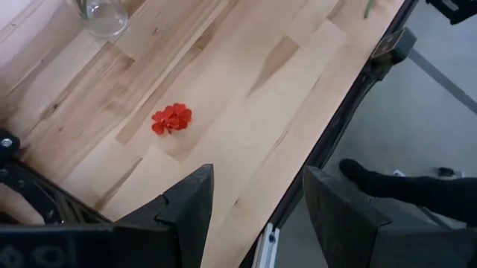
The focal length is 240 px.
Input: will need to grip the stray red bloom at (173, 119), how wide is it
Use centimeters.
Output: 3.4 centimeters
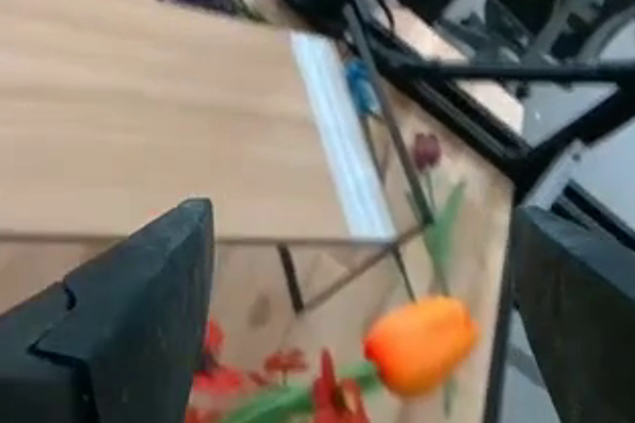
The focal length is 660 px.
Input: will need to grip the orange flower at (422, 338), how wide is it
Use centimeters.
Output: 4.2 centimeters
